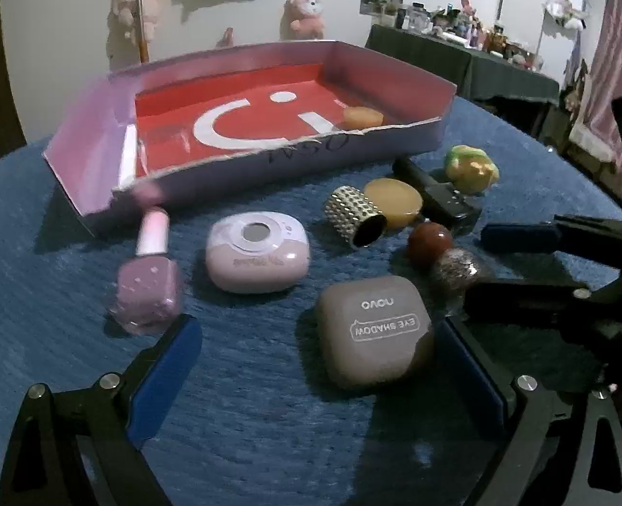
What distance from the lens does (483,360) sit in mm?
78

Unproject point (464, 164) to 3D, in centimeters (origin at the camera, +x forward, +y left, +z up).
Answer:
(19.5, -11.5, 6.5)

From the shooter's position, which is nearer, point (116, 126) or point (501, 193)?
point (501, 193)

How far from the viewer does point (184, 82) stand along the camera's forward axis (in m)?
0.294

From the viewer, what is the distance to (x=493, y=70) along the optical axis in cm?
93.4

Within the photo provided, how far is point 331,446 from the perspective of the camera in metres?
0.098

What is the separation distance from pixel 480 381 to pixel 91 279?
193 millimetres

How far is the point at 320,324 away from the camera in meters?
0.124

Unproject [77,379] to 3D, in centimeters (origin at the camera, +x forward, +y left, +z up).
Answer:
(10.1, 11.2, -6.3)

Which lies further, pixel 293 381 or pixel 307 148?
pixel 307 148

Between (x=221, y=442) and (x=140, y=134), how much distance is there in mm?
299

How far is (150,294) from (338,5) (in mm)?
1597

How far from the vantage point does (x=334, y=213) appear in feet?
0.543

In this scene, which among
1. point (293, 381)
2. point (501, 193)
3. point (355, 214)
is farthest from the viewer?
point (501, 193)

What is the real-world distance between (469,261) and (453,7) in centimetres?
214.2

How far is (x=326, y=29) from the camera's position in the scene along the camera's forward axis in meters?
1.182

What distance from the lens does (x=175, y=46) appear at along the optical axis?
3.125 ft

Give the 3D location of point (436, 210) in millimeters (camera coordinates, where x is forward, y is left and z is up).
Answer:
(172, -78, 26)

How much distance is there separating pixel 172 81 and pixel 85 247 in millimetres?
240

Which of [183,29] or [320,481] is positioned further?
[183,29]

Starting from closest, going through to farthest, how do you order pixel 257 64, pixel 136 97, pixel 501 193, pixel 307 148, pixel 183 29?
pixel 307 148, pixel 501 193, pixel 136 97, pixel 257 64, pixel 183 29

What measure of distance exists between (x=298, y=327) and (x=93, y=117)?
0.857 feet

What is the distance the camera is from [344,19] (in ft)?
3.842
